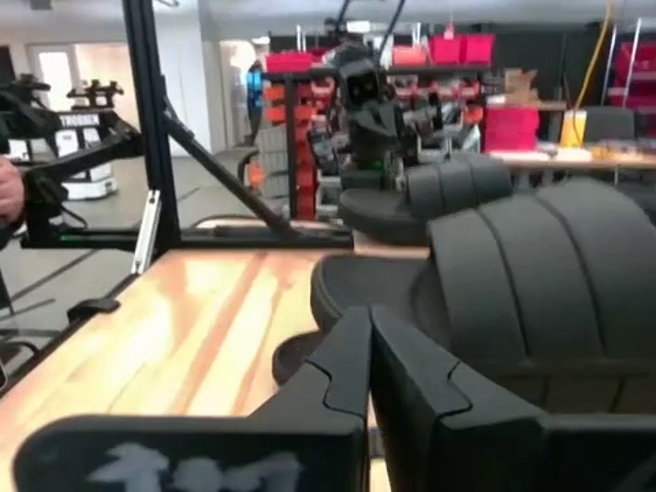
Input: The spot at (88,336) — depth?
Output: 20.2 inches
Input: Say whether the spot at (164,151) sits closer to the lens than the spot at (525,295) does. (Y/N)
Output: N
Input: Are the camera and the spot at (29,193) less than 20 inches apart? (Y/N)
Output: N
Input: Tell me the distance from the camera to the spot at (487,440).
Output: 1.8 inches
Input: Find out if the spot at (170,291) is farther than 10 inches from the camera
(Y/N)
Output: Y
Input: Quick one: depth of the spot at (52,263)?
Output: 122.7 inches
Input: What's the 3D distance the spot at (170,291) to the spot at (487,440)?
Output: 25.0 inches
